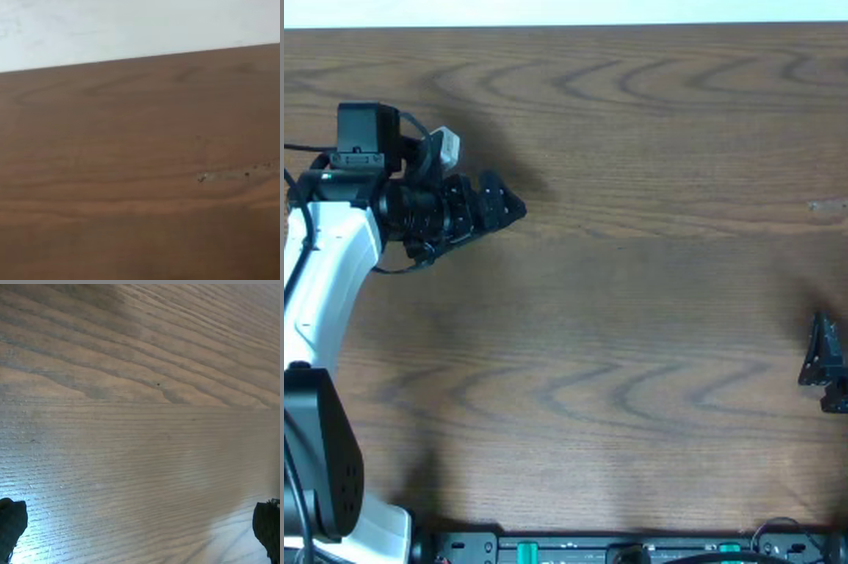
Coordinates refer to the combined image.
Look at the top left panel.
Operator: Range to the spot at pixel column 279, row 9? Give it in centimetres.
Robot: 54.3 cm
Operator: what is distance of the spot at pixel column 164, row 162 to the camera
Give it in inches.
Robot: 14.9 in
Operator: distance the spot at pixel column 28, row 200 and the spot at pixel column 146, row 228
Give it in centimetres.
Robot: 12.5 cm
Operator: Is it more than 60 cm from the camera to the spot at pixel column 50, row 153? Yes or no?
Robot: no
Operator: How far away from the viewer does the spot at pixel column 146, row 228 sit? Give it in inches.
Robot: 12.4 in
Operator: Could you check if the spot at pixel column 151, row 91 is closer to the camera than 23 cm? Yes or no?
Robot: no
